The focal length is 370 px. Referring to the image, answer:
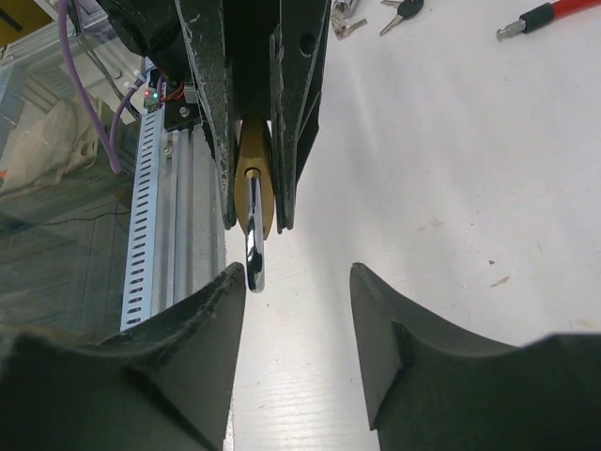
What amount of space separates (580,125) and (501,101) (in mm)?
67

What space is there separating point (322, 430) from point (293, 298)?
0.351 feet

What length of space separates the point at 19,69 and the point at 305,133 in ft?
2.752

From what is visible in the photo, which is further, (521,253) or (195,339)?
(521,253)

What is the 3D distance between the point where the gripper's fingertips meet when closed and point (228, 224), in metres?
0.043

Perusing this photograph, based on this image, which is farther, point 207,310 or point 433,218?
point 433,218

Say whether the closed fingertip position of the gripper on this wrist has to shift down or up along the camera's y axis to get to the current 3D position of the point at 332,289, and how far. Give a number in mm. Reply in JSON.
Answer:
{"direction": "down", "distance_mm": 36}

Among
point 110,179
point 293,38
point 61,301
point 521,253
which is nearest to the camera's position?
point 293,38

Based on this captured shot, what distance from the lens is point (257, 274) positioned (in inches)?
5.14

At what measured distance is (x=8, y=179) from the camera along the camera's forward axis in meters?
0.815

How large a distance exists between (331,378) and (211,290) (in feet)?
0.694

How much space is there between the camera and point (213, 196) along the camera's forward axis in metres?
0.408

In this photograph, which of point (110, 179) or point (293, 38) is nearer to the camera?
point (293, 38)

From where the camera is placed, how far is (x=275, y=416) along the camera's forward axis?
0.290 meters

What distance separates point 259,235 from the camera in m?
0.136

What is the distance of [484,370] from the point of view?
45 mm

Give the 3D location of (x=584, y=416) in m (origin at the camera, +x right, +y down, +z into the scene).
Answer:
(0.025, 0.017, 0.032)

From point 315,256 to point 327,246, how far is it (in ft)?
0.048

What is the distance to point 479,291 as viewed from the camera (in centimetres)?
27.9

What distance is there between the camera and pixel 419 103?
367 mm

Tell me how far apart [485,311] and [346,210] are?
143 mm

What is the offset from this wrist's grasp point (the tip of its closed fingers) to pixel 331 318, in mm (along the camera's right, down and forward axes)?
(26, 58, 159)

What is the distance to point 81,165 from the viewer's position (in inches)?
30.99

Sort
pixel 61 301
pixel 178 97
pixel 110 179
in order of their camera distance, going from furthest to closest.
pixel 61 301 → pixel 110 179 → pixel 178 97

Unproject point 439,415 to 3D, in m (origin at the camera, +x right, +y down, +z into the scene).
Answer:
(0.023, 0.031, 0.060)

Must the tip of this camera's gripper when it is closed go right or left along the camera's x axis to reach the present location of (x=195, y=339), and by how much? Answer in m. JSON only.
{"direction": "left", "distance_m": 0.021}

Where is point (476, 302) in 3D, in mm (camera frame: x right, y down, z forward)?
(133, 56, 277)
